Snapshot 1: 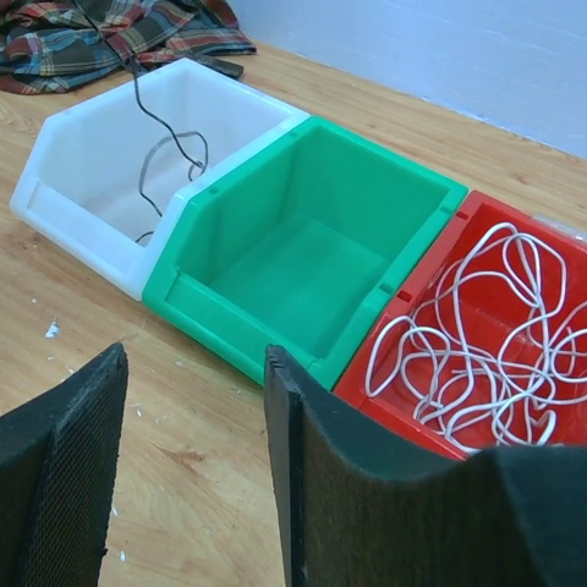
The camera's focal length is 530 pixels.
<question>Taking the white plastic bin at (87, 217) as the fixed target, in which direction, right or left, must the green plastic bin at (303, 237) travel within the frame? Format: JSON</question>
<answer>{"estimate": "left"}</answer>
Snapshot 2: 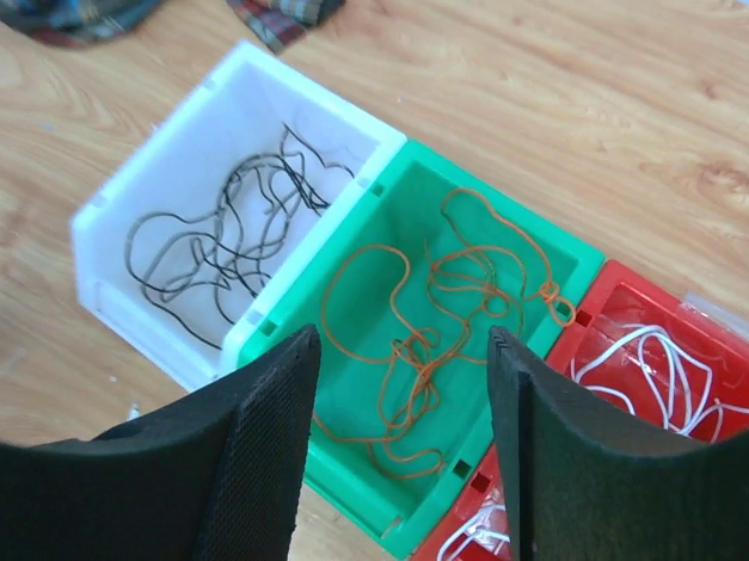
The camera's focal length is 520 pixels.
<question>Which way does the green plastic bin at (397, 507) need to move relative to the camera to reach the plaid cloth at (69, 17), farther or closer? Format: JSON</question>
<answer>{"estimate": "farther"}</answer>
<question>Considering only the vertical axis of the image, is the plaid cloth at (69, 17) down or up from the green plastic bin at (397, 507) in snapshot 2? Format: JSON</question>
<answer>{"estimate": "up"}</answer>
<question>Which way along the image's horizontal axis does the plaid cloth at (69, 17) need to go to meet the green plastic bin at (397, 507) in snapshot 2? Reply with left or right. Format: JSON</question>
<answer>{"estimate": "right"}</answer>
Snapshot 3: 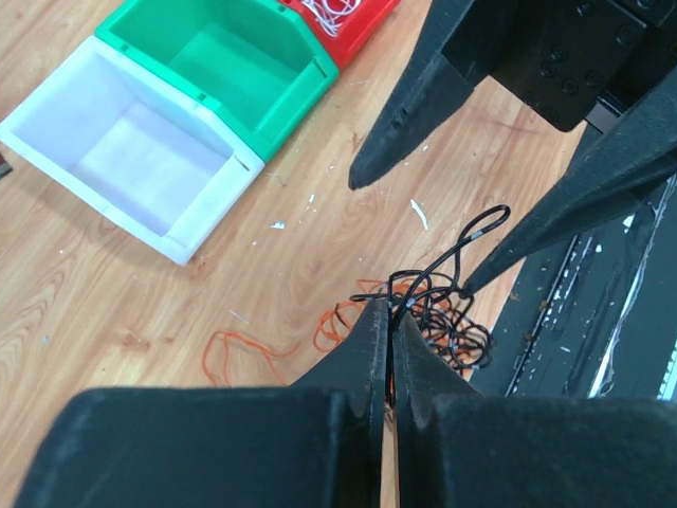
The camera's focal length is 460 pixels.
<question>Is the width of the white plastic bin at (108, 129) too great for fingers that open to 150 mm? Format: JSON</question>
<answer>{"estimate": false}</answer>
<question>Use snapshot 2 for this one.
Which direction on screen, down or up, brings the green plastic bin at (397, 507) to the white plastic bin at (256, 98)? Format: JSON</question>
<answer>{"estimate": "up"}</answer>
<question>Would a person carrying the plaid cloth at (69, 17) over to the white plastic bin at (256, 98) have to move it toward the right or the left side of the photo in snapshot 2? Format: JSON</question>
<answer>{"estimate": "right"}</answer>
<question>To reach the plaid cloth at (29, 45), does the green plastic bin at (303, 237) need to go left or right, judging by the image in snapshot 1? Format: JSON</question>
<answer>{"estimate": "left"}</answer>
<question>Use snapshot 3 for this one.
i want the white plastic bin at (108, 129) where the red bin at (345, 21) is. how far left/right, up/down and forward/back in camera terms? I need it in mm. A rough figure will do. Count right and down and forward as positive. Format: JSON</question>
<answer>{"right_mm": 243, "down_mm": -100, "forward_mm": -16}</answer>
